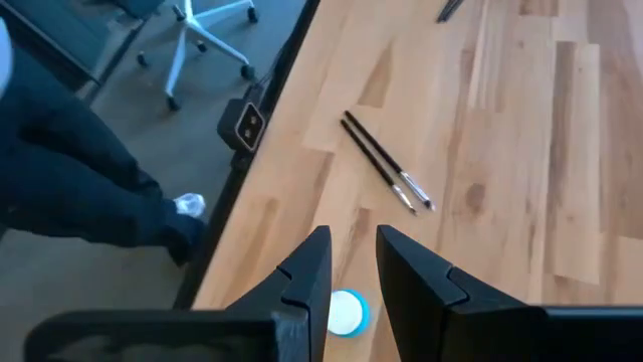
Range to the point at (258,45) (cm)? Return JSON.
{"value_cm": 162.7}
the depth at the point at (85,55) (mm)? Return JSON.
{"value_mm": 1687}
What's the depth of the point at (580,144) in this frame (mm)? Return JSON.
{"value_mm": 330}
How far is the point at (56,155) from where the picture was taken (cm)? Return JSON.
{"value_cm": 68.2}
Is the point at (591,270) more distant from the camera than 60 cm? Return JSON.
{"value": false}
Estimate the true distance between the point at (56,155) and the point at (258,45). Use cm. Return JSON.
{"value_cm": 115.5}
